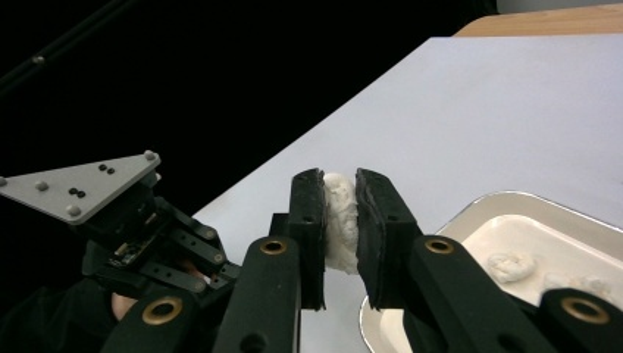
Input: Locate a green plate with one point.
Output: Not found.
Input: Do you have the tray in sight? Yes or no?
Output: Yes.
